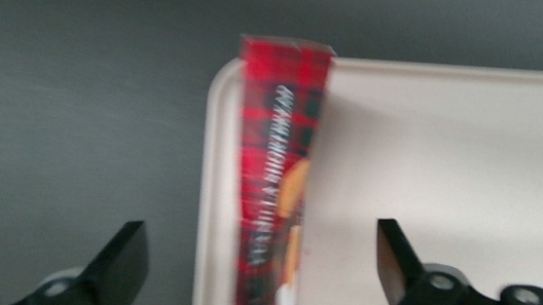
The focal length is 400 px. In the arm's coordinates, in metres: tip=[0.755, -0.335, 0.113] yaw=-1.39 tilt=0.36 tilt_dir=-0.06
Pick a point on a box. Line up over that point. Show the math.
Box: pixel (277, 174)
Going straight down, the gripper lands at: (257, 214)
Gap right in the image: about 0.010 m
Gap up in the image: about 0.020 m
Image right, in the arm's axes = (cos(yaw), sin(yaw)) = (cos(-1.39), sin(-1.39)) = (0.180, -0.984)
Image up, in the arm's axes = (-sin(yaw), cos(yaw)) = (0.984, 0.180)
Move = gap right * image right + gap up * image up = 0.010 * (0.180, -0.984) + 0.020 * (0.984, 0.180) = (0.021, -0.006) m
Goal = tip + move = (0.755, -0.335) + (0.021, -0.006) = (0.776, -0.341) m
Length of the move = sqrt(0.021^2 + (-0.006)^2) = 0.022 m
Lined up to begin with (within 0.02 m)? 0.022 >= 0.02, so no
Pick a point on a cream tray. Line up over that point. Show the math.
Cream tray: pixel (461, 185)
Going straight down, the gripper lands at: (257, 214)
Gap right in the image: about 0.142 m
Gap up in the image: about 0.009 m
Image right, in the arm's axes = (cos(yaw), sin(yaw)) = (cos(-1.39), sin(-1.39)) = (0.180, -0.984)
Image up, in the arm's axes = (-sin(yaw), cos(yaw)) = (0.984, 0.180)
Move = gap right * image right + gap up * image up = 0.142 * (0.180, -0.984) + 0.009 * (0.984, 0.180) = (0.034, -0.138) m
Goal = tip + move = (0.755, -0.335) + (0.034, -0.138) = (0.789, -0.473) m
Length of the move = sqrt(0.034^2 + (-0.138)^2) = 0.142 m
Lined up to begin with (within 0.02 m)? 0.142 >= 0.02, so no
